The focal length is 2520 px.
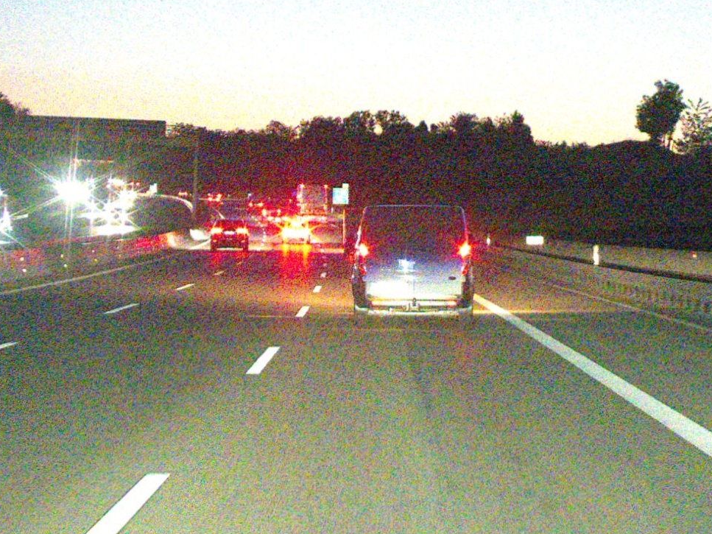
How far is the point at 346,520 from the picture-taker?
44.4 feet

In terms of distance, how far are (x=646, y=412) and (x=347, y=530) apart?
898 cm

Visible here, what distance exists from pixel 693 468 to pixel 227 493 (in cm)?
351

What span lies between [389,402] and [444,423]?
9.08ft

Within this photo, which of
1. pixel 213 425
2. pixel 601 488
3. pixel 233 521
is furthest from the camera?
pixel 213 425

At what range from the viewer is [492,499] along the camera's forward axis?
14.6m

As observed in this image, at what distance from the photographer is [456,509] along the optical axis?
14.1 m

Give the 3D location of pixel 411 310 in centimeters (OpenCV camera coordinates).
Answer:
(87, 69, 3983)

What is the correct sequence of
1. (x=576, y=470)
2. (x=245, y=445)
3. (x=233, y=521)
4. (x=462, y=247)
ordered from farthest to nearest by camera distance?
(x=462, y=247) → (x=245, y=445) → (x=576, y=470) → (x=233, y=521)

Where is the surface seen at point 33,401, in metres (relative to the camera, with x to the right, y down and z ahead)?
(-2.81, 1.16, 22.06)

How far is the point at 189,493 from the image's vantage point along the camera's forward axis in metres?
14.9

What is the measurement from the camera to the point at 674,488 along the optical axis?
1530cm

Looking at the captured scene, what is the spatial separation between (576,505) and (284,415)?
6.79 meters

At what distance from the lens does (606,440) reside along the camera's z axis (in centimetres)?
1866

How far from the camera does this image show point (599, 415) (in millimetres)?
21383

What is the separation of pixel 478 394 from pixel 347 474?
26.0 feet

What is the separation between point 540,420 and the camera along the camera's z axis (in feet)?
67.7

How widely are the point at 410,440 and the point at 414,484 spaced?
2.89m

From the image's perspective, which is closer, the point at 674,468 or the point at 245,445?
the point at 674,468

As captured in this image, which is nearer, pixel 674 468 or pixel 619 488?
pixel 619 488

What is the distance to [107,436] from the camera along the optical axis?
1869 cm

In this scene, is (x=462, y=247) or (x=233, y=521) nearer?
(x=233, y=521)

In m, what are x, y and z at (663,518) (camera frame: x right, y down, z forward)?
(1.67, 1.36, 13.71)
